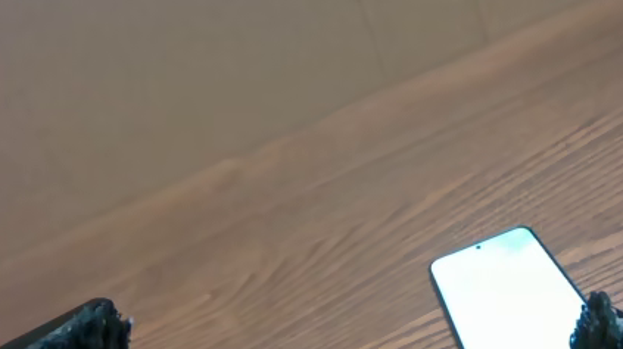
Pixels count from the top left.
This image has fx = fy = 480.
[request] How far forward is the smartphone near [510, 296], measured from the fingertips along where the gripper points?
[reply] ~6.1 inches
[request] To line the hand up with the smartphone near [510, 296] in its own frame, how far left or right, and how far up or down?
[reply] right 3.8 inches, down 5.3 inches
